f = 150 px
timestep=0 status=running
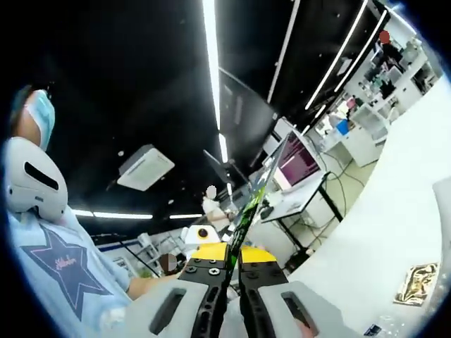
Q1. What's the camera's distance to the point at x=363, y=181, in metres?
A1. 1.73 meters.

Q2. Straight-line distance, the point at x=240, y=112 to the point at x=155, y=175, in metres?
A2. About 2.56 meters.

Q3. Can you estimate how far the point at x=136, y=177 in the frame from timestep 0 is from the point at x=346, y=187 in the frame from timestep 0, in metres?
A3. That's roughly 3.87 meters.

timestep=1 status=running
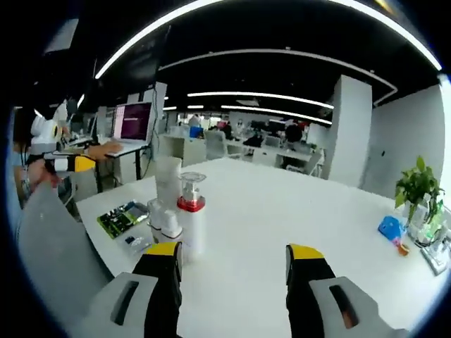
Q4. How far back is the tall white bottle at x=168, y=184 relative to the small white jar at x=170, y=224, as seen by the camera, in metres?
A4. Around 0.04 meters deeper.

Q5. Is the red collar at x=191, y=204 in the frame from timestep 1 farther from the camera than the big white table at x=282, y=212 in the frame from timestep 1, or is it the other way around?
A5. I'd go with the big white table.

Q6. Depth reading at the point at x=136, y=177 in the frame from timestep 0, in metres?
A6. Around 2.35 meters.

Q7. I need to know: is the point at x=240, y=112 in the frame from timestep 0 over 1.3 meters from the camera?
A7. no

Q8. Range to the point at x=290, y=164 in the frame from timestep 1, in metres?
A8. Approximately 2.66 meters.

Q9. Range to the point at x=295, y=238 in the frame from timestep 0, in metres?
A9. I'd estimate 1.38 meters.

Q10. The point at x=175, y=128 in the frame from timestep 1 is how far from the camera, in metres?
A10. It's roughly 3.17 meters from the lens.

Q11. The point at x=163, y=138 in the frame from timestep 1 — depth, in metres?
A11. I'd estimate 3.26 meters.

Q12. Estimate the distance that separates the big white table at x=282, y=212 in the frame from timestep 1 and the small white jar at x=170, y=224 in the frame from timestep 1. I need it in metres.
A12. Straight line: 0.39 meters.

